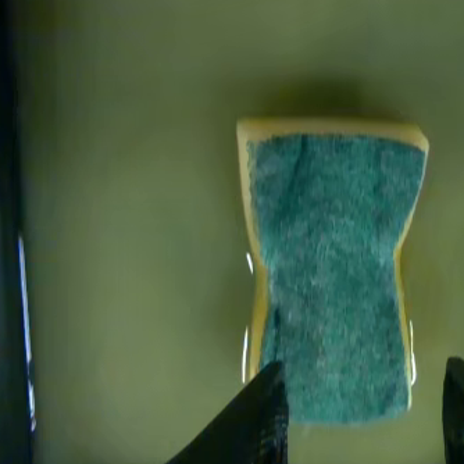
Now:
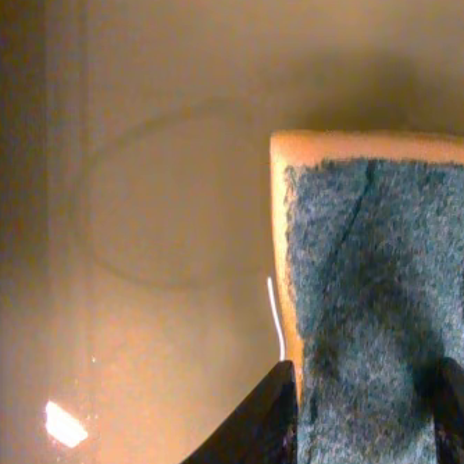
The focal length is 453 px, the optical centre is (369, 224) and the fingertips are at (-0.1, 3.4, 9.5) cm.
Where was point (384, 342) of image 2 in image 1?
[320, 259]
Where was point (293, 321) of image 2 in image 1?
[258, 251]
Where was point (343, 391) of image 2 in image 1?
[296, 299]
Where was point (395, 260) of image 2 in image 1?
[323, 202]
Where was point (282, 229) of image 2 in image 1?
[247, 185]
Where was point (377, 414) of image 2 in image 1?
[318, 311]
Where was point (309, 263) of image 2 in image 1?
[266, 206]
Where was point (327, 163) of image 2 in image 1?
[274, 138]
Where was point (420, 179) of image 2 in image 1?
[336, 147]
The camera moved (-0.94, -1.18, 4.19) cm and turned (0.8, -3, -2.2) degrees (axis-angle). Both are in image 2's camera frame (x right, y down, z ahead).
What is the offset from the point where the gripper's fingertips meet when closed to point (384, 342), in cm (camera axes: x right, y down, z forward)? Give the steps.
In image 1: (320, 259)
Lens distortion: small
Without the rotation = (320, 259) rotated by (-0.8, 3, 2.2) degrees = (342, 264)
Disparity in y = 264 − 342 = -78 px
Pixels from centre = 264 − 224 = 40 px
Depth = (focal length × move down − pixels from centre × move ahead) ÷ disparity = (453 × (-1.18) − 40 × 4.19) ÷ (-78) = (-534.54 − 167.6) ÷ (-78) = -702.14 ÷ (-78) = 9.0 cm
Right of the camera = (x − centre x) × depth ÷ focal length = (384 − 369) × 9.0 ÷ 453 = 0.3 cm
Down from the camera = (y − centre y) × depth ÷ focal length = (342 − 224) × 9.0 ÷ 453 = 2.3 cm
Offset = (right, down, depth) − fingertips = (0.3, 2.3, 9.0) − (-0.1, 3.4, 9.5) = (0.4, -1.1, -0.5) cm
Between the fingers? maybe
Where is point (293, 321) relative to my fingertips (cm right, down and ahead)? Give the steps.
In image 1: (258, 251)
Lens distortion: small
Without the rotation = (258, 251) rotated by (-0.8, 3, 2.2) degrees = (282, 253)
Disparity in y = 253 − 321 = -68 px
Pixels from centre = 253 − 224 = 29 px
Depth = (focal length × move down − pixels from centre × move ahead) ÷ disparity = (453 × (-1.18) − 29 × 4.19) ÷ (-68) = (-534.54 − 121.51) ÷ (-68) = -656.05 ÷ (-68) = 9.6 cm
Right of the camera = (x − centre x) × depth ÷ focal length = (293 − 369) × 9.6 ÷ 453 = -1.6 cm
Down from the camera = (y − centre y) × depth ÷ focal length = (321 − 224) × 9.6 ÷ 453 = 2.1 cm
Offset = (right, down, depth) − fingertips = (-1.6, 2.1, 9.6) − (-0.1, 3.4, 9.5) = (-1.5, -1.3, 0.1) cm
Between the fingers? maybe
